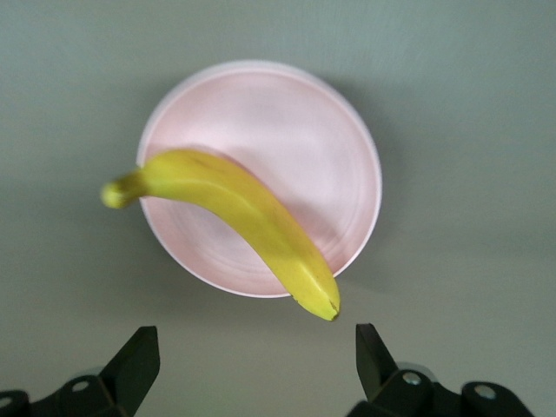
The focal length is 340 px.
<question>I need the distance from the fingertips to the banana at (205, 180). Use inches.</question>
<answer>roughly 4.7 inches</answer>
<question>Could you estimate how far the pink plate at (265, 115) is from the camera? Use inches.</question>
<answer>roughly 10.4 inches</answer>
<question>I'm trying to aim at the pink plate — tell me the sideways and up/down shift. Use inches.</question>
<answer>right by 0.0 inches, up by 4.8 inches</answer>
